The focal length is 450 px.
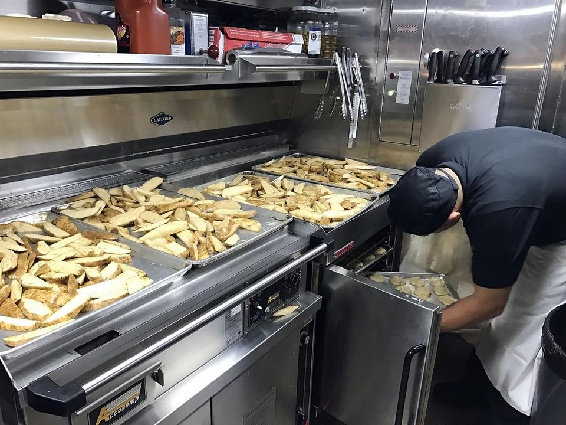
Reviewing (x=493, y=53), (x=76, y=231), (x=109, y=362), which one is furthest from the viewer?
(x=493, y=53)

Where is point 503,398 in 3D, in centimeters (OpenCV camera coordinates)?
(86, 73, 176)

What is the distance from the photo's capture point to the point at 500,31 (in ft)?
6.90

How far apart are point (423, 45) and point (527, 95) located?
56 centimetres

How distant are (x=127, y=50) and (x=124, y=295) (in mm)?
840

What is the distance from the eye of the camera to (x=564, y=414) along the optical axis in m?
1.27

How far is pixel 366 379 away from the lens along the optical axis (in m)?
1.68

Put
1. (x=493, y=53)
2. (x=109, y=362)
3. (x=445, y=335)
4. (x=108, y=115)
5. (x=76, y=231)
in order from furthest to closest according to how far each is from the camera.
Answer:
(x=445, y=335), (x=493, y=53), (x=108, y=115), (x=76, y=231), (x=109, y=362)

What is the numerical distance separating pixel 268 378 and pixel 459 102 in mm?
1559

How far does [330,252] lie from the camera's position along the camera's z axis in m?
1.68

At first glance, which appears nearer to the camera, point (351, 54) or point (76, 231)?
point (76, 231)

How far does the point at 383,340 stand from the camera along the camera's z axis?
1.58m

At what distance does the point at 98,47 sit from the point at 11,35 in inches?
9.3

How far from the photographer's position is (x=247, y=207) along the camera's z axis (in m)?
1.73

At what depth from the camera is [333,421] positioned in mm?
2086

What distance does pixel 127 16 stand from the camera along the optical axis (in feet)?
4.75

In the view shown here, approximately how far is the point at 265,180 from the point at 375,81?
36.0 inches

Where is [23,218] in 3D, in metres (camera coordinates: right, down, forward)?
(-0.84, 0.02, 1.47)

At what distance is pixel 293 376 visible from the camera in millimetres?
1658

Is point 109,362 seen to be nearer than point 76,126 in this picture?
Yes

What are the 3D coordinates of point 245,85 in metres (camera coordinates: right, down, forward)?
(-0.19, -0.64, 2.28)

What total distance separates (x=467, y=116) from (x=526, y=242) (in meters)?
1.02
